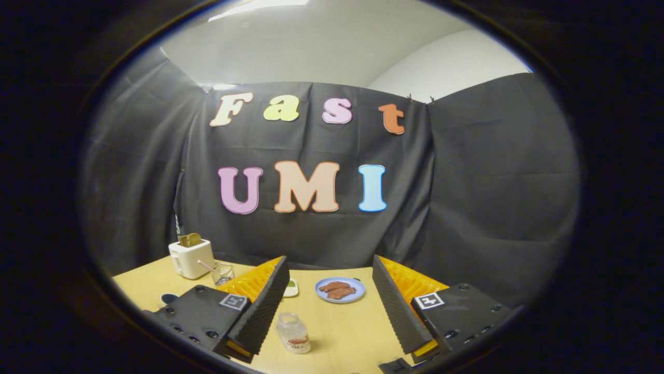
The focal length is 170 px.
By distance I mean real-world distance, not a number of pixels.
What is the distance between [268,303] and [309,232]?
83.5 cm

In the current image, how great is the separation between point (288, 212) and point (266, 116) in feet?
2.30

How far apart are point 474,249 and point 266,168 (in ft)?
3.95

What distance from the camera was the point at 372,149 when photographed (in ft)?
3.10

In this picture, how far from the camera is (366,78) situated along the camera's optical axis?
1.10 meters

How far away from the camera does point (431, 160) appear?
928 millimetres

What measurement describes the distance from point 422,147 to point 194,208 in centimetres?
155.4

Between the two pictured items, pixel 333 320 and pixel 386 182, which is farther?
pixel 386 182

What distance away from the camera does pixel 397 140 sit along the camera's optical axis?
965 mm

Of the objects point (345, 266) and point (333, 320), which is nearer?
point (333, 320)

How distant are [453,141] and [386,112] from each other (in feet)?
1.55

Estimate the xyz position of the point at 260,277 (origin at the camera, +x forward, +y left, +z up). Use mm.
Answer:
(98, 53, -68)

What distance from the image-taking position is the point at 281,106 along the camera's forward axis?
91.5 centimetres

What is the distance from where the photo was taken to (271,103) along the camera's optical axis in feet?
2.99

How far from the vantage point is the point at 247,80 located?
91.7 cm

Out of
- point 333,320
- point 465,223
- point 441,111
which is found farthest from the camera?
point 441,111

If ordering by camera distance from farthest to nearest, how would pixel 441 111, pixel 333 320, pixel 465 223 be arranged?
pixel 441 111
pixel 465 223
pixel 333 320

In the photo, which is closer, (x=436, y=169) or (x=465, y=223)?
(x=465, y=223)

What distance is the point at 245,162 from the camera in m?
0.89

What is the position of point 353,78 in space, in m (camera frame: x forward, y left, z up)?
(1.095, -0.148, 1.099)

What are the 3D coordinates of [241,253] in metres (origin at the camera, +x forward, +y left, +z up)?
(0.870, 0.578, -0.419)

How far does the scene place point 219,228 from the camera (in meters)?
0.87

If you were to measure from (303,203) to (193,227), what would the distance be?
84.0 centimetres
